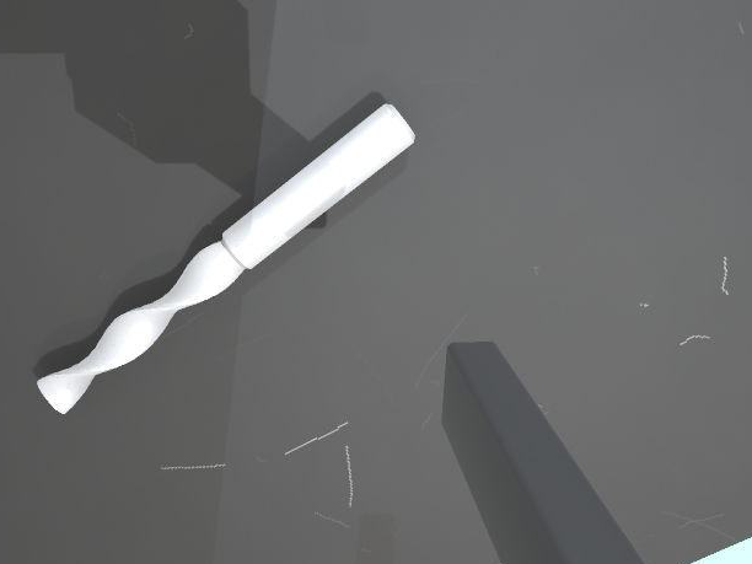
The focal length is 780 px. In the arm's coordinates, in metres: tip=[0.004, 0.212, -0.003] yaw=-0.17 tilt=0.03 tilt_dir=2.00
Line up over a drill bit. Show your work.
Drill bit: at (241, 247)
Where the gripper would land: (219, 281)
Error right in the image ≈ 0.006 m
Error up in the image ≈ 0.010 m
Image right, in the arm's axes = (cos(yaw), sin(yaw)) = (cos(-0.17), sin(-0.17)) = (0.986, -0.169)
Image up, in the arm's axes = (-sin(yaw), cos(yaw)) = (0.169, 0.986)
Move = error right × image right + error up × image up = 0.006 × (0.986, -0.169) + 0.010 × (0.169, 0.986) = (0.008, 0.009) m
Goal = tip + move = (0.004, 0.212) + (0.008, 0.009) = (0.012, 0.221) m
Length of the move = √(0.008² + 0.009²) = 0.012 m
Lined up to begin with (within 0.02 m)? 0.012 < 0.02, so yes
